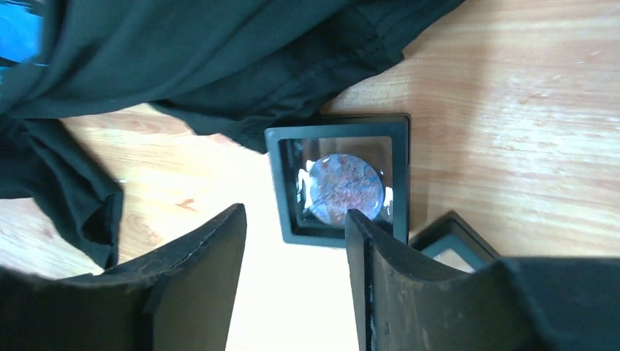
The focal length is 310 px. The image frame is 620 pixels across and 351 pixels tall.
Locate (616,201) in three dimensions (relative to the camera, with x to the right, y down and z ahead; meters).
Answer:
(0.131, 0.012, 0.131)

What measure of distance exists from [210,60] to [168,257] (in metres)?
0.104

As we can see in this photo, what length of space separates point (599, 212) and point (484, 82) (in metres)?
0.075

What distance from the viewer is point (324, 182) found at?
0.555 feet

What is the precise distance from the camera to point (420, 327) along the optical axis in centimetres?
5.6

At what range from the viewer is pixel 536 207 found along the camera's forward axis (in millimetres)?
145

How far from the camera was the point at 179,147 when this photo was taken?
0.231 m

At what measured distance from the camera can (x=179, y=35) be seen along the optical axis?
15.0 cm

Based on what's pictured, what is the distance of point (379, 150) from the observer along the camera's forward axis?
0.152m

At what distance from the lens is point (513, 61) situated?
0.130 metres

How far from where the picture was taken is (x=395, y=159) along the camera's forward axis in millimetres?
147

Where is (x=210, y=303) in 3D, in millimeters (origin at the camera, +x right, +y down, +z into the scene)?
(-30, 41, 98)

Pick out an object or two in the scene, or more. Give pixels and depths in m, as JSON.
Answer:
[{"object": "brooch", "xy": [344, 189], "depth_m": 0.166}]

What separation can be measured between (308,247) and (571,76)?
16.2 centimetres

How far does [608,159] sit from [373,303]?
122 mm

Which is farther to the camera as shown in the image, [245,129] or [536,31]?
[245,129]

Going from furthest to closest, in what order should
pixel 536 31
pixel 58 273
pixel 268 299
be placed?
pixel 58 273, pixel 268 299, pixel 536 31

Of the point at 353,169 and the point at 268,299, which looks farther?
the point at 268,299
